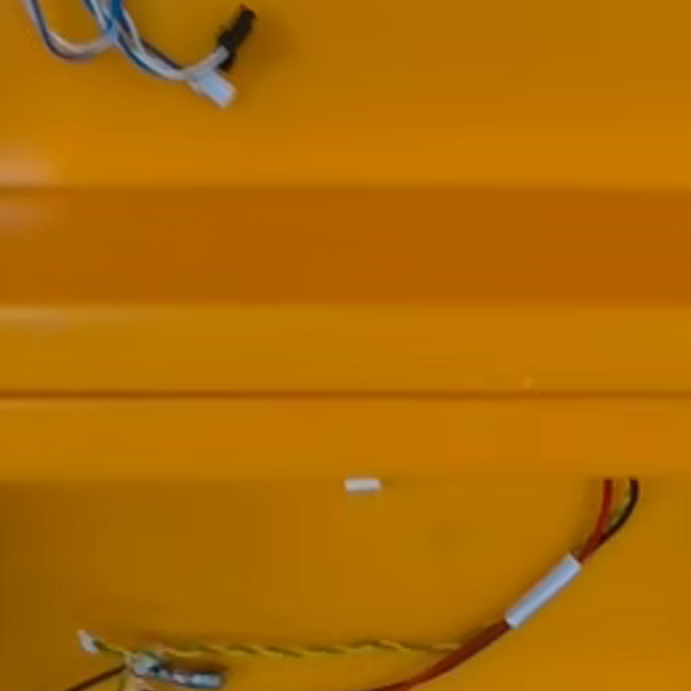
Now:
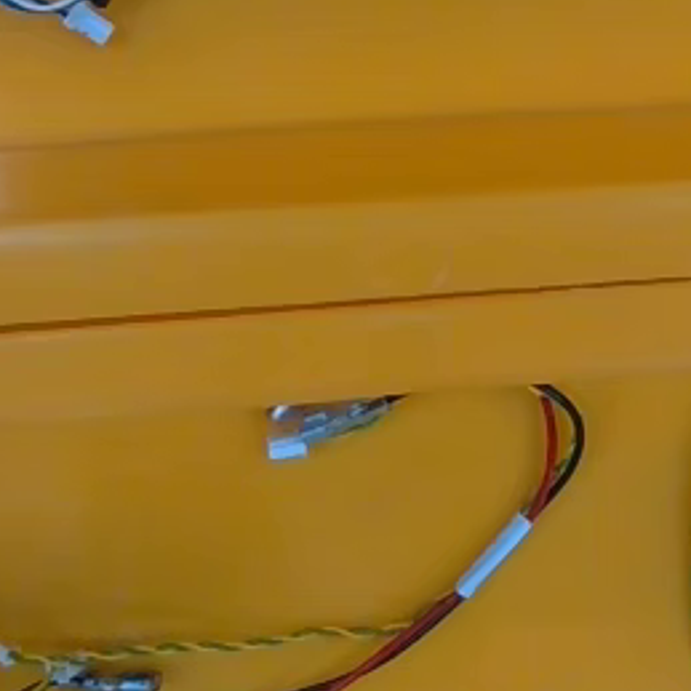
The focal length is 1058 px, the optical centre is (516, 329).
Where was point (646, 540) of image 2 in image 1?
[686, 587]
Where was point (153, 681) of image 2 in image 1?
[221, 677]
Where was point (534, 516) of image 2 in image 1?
[584, 558]
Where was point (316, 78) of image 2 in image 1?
[418, 149]
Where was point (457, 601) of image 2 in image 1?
[505, 629]
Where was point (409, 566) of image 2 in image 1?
[464, 593]
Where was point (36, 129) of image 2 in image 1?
[156, 177]
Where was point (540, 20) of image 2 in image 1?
[632, 109]
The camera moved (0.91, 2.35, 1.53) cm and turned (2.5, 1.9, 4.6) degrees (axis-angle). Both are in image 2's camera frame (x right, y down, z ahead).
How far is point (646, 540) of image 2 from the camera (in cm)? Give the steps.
Same point in image 1: (686, 587)
Lens distortion: small
With the camera's turn undone = (686, 587) rotated by (-2.5, -1.9, -4.6) degrees = (674, 622)
Disparity in y = 622 − 540 = 82 px
Pixels from centre = 622 − 329 = 293 px
Depth = (focal length × move down − pixels from centre × move ahead) / disparity = (1058 × 2.35 − 293 × 1.53) / 82 = (2486.3 − 448.29) / 82 = 2038.01 / 82 = 24.9 cm
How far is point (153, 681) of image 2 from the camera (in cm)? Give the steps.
Same point in image 1: (221, 677)
Lens distortion: small
With the camera's turn undone = (221, 677) rotated by (-2.5, -1.9, -4.6) degrees = (209, 757)
Disparity in y = 757 − 681 = 76 px
Pixels from centre = 757 − 329 = 428 px
Depth = (focal length × move down − pixels from centre × move ahead) / disparity = (1058 × 2.35 − 428 × 1.53) / 76 = (2486.3 − 654.84) / 76 = 1831.46 / 76 = 24.1 cm
